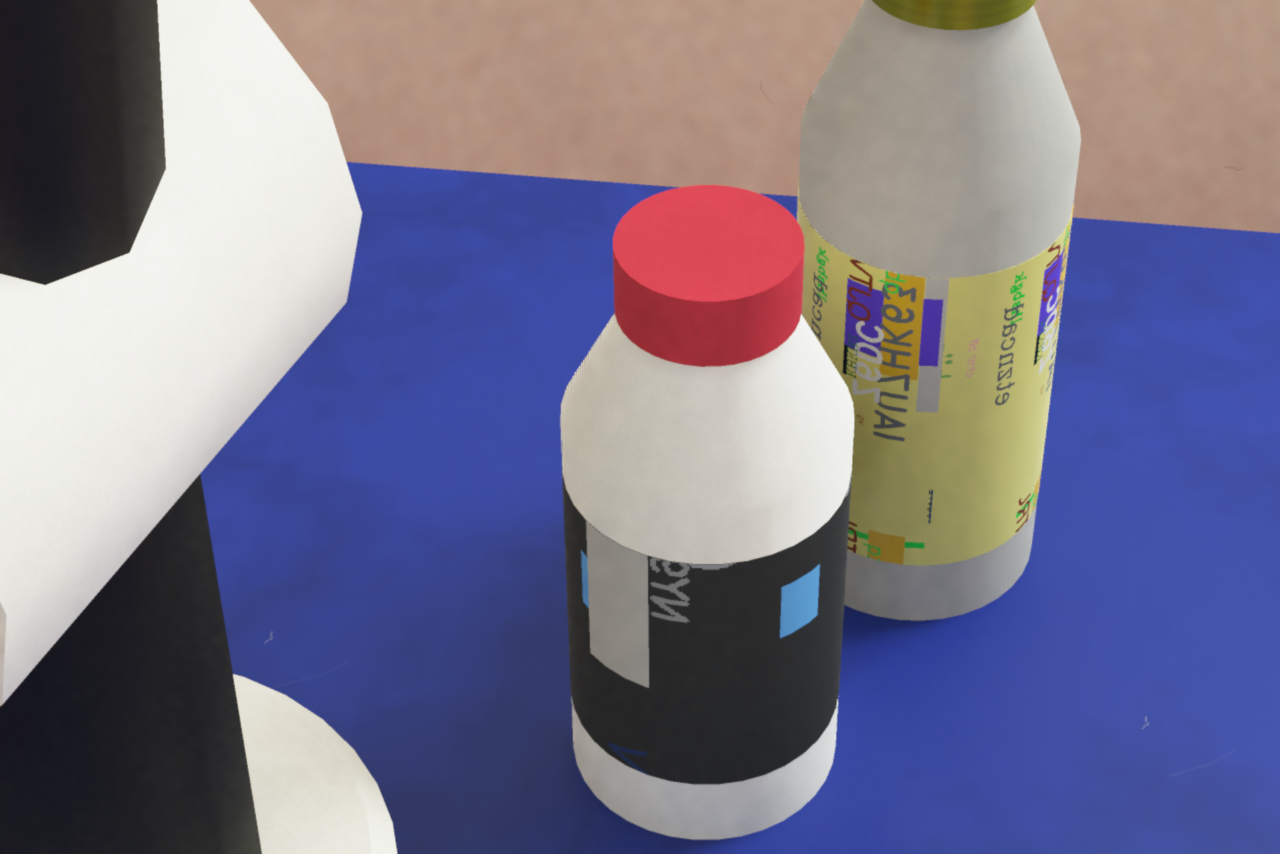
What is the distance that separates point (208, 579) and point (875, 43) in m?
0.15

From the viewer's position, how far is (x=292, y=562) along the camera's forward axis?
52.6 cm

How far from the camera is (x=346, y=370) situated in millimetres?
570

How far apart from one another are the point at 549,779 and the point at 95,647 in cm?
14.5

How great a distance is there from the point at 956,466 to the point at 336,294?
0.512 feet

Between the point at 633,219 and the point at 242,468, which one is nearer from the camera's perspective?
the point at 633,219

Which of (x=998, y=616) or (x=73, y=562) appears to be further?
(x=998, y=616)

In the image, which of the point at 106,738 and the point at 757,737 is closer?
the point at 106,738

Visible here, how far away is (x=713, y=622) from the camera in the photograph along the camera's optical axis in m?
0.43

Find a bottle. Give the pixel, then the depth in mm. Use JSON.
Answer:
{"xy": [706, 524], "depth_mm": 420}

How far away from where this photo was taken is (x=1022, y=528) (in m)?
0.51

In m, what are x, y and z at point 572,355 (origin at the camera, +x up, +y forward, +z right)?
(0.016, 0.573, -0.015)

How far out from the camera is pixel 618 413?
42.1 cm

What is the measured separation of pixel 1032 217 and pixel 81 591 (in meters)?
0.20

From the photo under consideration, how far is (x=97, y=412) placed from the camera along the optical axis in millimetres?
317

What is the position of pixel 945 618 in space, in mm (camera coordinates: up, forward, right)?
(-37, 512, 59)

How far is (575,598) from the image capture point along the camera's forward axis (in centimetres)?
45.3

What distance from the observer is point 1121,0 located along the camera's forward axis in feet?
2.58
